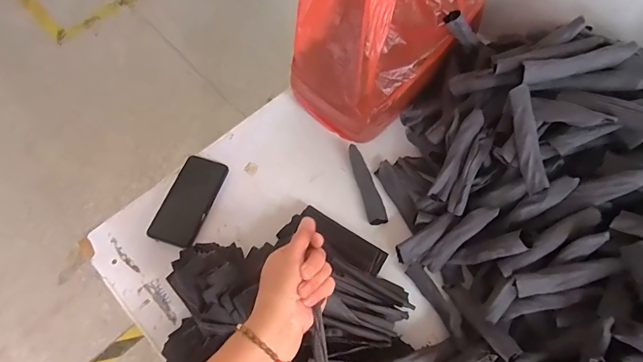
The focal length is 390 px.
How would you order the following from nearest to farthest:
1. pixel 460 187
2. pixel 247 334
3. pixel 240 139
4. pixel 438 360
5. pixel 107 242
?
1. pixel 247 334
2. pixel 438 360
3. pixel 460 187
4. pixel 107 242
5. pixel 240 139

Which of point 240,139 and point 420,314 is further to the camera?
point 240,139

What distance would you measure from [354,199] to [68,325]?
130.2 cm

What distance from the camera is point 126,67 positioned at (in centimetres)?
184.2

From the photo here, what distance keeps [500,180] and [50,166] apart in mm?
1847

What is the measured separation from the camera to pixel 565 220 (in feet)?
1.711

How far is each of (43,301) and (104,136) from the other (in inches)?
28.47

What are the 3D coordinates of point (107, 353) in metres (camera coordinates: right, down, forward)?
(-0.730, 0.597, 1.397)

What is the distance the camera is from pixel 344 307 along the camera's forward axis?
53.3 centimetres

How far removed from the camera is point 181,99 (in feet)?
5.941

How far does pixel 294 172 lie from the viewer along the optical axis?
754 millimetres

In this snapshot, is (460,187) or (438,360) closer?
(438,360)

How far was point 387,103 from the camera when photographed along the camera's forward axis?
2.219 ft

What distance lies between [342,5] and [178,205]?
430 millimetres

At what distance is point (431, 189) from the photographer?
0.635 meters

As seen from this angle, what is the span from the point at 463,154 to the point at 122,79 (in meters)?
1.686

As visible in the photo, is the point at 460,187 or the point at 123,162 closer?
the point at 460,187

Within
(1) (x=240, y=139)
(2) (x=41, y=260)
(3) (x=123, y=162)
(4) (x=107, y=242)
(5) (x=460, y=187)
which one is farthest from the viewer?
(3) (x=123, y=162)

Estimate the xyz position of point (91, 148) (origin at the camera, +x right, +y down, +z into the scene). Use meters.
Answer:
(-0.994, -0.136, 1.833)

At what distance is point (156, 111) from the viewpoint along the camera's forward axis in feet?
5.992

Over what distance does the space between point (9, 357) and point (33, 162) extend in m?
0.794

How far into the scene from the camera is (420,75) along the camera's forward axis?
0.687 metres

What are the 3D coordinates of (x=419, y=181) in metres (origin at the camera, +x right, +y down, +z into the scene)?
(0.182, 0.002, 0.711)
